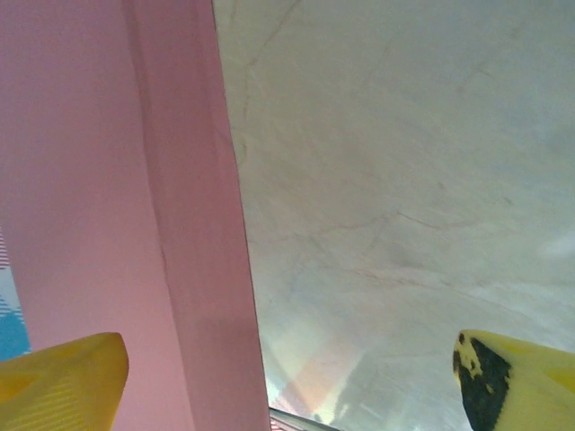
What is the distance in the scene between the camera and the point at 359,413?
313 mm

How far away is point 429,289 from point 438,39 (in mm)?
98

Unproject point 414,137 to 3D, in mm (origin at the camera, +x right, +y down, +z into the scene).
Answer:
(41, -25, 111)

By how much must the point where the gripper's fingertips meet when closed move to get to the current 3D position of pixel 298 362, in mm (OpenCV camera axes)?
(14, 112, 263)

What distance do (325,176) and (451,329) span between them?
8.6 centimetres

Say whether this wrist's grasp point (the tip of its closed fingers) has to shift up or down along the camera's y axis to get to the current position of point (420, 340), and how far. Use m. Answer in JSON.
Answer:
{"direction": "down", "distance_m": 0.027}

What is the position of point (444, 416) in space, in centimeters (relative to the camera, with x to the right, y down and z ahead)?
(9.4, 11.7, 20.4)

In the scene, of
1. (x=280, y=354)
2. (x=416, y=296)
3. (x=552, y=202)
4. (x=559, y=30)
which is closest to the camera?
(x=559, y=30)

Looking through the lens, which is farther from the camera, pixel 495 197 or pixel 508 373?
pixel 495 197

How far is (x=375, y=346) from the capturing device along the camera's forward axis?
215 mm

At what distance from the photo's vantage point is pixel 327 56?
116mm

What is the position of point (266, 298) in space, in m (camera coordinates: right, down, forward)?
(-0.015, 0.071, 0.309)

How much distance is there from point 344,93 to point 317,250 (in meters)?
0.097

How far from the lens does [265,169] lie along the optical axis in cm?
18.4

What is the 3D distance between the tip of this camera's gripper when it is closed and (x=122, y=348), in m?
0.044

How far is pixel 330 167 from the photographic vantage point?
5.81 inches

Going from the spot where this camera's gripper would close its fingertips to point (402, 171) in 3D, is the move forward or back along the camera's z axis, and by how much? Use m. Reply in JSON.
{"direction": "forward", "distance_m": 0.029}

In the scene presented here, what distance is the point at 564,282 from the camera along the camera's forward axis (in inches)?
4.06

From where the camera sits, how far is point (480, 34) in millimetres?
82

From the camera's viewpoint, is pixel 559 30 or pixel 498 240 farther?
pixel 498 240

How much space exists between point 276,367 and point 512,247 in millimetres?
389

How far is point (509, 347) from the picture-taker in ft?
0.257

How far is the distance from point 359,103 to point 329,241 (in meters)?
0.081

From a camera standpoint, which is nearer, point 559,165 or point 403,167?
point 559,165

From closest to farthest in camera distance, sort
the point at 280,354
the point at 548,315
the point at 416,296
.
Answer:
the point at 548,315, the point at 416,296, the point at 280,354

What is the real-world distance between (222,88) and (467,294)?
13.7 cm

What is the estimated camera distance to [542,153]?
0.287 feet
